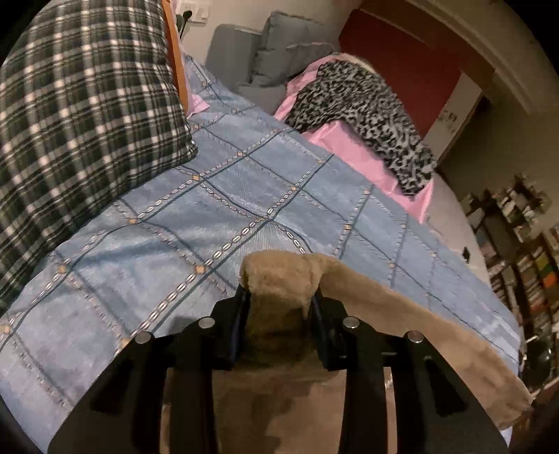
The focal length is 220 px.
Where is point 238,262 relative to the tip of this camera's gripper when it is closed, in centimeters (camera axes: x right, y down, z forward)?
(-5.0, 0.8, 13.9)

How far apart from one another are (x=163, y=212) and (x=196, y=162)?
0.447 ft

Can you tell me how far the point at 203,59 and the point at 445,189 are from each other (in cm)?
253.0

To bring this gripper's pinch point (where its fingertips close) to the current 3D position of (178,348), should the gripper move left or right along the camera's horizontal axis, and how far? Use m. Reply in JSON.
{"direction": "left", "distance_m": 0.033}

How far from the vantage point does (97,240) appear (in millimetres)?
189

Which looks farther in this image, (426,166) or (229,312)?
(426,166)

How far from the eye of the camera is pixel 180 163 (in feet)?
1.109

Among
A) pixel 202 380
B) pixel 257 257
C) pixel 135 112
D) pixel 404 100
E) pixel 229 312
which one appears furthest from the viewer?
pixel 404 100

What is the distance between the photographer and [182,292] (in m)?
0.220

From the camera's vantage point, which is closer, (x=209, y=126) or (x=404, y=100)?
(x=209, y=126)

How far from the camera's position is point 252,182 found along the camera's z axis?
0.379 metres

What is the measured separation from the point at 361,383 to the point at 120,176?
32.0 centimetres

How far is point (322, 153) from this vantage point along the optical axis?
50.2cm

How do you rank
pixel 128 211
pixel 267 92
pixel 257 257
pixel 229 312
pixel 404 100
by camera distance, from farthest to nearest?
pixel 404 100 > pixel 267 92 > pixel 128 211 > pixel 257 257 > pixel 229 312

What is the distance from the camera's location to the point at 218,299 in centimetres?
23.2

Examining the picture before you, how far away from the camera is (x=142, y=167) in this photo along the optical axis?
262 mm

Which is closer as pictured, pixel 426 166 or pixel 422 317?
pixel 422 317

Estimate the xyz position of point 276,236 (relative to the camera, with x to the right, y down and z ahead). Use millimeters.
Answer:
(-1, 11, 315)

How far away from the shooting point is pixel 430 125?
91.74 inches

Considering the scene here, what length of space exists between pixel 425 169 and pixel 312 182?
2.151 ft

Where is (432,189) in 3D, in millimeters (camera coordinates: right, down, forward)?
(727, -190, 809)

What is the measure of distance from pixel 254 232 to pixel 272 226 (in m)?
0.030

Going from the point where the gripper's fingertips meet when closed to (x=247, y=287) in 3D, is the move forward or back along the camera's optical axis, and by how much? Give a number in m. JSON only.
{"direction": "back", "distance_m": 0.026}

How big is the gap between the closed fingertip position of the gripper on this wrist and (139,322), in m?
0.166

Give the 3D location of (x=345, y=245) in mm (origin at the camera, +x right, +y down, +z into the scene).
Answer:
(123, 29, 376)

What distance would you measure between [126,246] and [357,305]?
0.241 metres

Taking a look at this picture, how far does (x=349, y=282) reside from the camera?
0.118m
